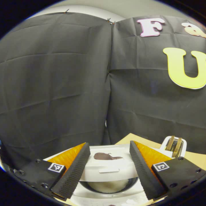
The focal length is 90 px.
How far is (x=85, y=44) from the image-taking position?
641 millimetres

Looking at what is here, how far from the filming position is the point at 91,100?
2.553 feet

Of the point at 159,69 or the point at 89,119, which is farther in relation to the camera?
the point at 89,119

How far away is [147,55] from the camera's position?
55.3cm

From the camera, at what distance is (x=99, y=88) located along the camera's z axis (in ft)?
2.608

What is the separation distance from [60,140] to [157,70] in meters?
1.012

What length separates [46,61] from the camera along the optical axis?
1.707 ft

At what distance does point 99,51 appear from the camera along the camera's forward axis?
72.0 centimetres

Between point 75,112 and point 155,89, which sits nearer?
point 155,89

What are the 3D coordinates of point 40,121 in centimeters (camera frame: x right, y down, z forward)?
(-49.2, 15.9, 57.0)

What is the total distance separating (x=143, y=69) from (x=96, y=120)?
2.106 ft

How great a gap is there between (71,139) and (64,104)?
0.366 meters

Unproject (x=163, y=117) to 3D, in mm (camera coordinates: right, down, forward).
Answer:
(437, 118, 552)

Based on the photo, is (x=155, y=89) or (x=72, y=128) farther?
(x=72, y=128)

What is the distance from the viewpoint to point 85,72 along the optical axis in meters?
0.709

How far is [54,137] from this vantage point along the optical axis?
65.1cm

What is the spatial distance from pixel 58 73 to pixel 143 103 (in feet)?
2.306
